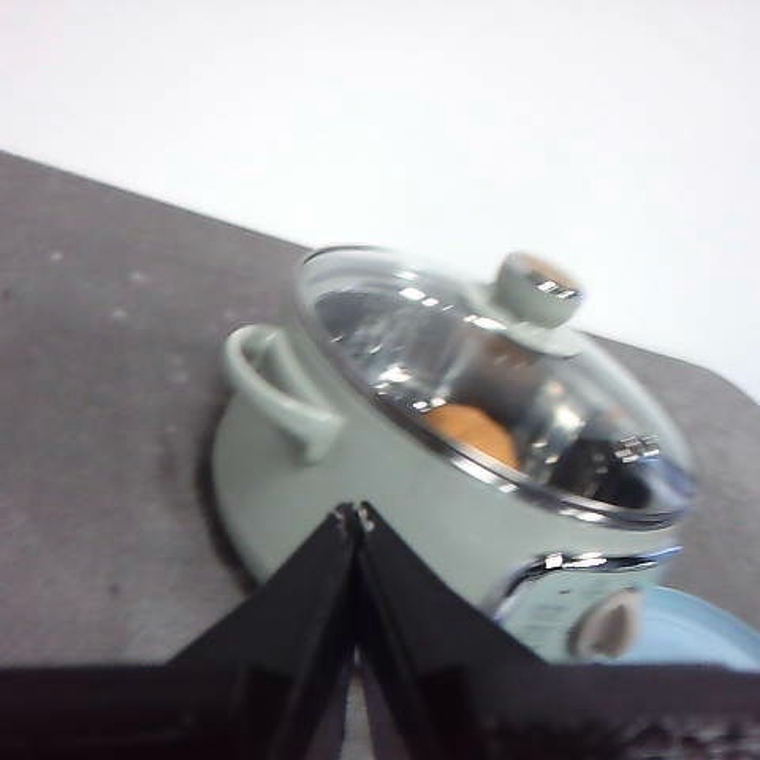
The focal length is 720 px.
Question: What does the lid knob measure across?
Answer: 4cm or so.

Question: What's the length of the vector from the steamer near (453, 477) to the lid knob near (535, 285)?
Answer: approx 12cm

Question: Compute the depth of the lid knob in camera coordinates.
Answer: Roughly 35cm from the viewpoint.

